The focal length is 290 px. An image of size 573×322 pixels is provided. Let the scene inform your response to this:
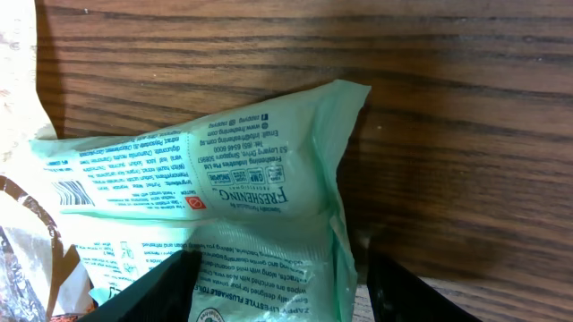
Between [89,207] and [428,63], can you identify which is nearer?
[428,63]

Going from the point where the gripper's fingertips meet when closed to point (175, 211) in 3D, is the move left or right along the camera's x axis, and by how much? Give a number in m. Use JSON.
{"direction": "left", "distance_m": 0.038}

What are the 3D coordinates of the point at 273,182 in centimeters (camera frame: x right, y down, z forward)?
(-0.3, 0.7, 8.3)

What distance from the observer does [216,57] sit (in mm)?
92

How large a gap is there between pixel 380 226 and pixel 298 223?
2.8 centimetres

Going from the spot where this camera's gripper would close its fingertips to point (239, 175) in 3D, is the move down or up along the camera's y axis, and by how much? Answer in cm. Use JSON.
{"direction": "up", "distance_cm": 3.0}

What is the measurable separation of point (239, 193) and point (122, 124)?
0.196ft

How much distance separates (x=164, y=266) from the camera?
0.08m

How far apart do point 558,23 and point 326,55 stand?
53 millimetres

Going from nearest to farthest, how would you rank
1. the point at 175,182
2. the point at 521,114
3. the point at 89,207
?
1. the point at 521,114
2. the point at 175,182
3. the point at 89,207

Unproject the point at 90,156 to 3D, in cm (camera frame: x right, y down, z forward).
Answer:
(-7.0, -0.1, 10.5)

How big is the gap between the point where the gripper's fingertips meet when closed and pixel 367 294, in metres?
0.03

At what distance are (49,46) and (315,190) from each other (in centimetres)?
11.6

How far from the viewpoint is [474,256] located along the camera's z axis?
87 mm

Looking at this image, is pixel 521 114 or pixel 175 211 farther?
pixel 175 211

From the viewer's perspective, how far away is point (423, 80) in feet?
0.25

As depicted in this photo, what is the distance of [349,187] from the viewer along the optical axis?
0.302 feet

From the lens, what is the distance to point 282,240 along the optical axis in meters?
0.09

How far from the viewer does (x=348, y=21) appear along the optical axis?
0.08m

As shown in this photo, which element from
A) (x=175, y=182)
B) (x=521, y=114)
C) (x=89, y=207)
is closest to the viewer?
(x=521, y=114)

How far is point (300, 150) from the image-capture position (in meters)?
0.08

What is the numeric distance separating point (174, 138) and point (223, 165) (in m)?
0.02

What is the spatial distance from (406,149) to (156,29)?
0.09m

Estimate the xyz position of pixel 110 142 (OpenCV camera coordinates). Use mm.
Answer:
(-63, -6, 105)

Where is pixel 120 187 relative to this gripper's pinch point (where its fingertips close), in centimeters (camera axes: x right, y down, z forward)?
(-5.9, -2.5, 1.1)

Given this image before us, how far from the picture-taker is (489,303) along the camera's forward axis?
0.09 metres

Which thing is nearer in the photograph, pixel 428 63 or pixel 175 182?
pixel 428 63
